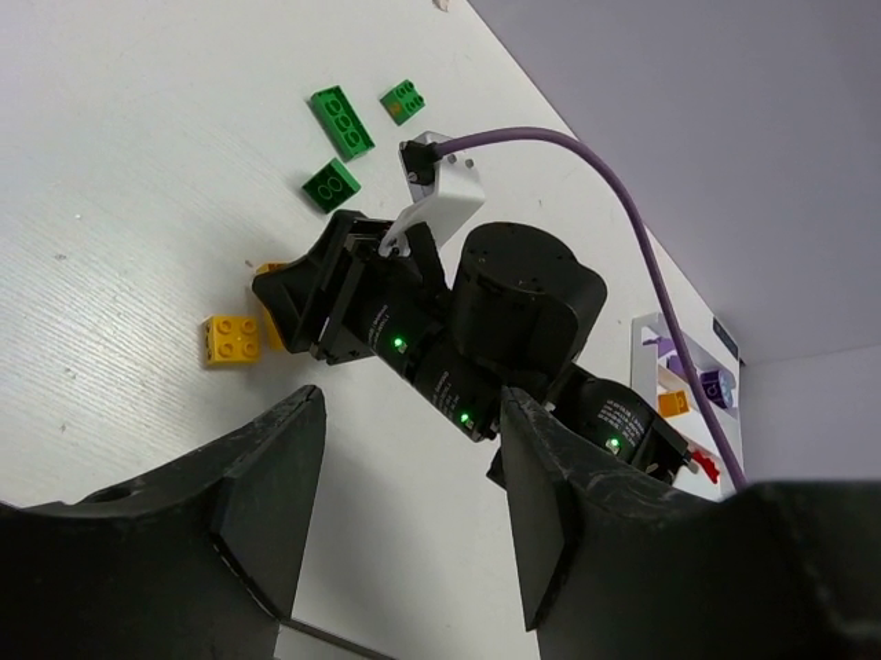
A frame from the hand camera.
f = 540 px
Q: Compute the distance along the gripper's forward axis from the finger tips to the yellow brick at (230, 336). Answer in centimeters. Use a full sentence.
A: In the gripper's forward direction, the gap from the tips to the yellow brick at (230, 336) measures 15 centimeters.
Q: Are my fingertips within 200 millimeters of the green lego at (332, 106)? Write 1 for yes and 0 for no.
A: 0
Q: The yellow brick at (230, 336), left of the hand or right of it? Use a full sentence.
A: To bring the tool in line with the yellow brick at (230, 336), nudge it left.
